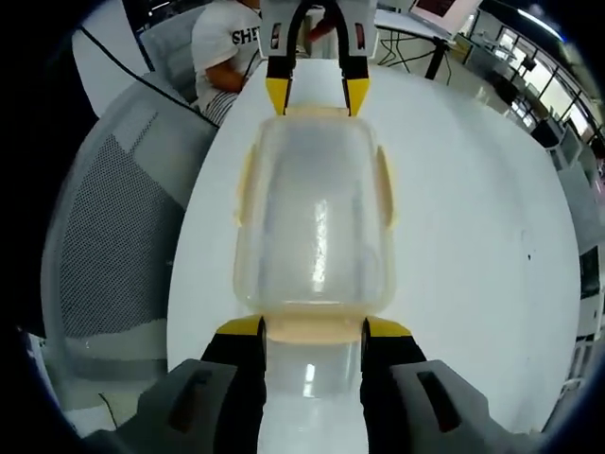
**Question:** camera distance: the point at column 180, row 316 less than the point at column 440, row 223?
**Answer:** Yes

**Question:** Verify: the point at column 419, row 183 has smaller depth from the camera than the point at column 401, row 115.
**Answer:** Yes

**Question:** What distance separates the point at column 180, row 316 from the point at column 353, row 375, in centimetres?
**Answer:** 21.4 centimeters

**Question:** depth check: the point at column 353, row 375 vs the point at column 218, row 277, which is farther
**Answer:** The point at column 218, row 277

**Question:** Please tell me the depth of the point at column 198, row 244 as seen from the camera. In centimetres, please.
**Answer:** 22.4 centimeters

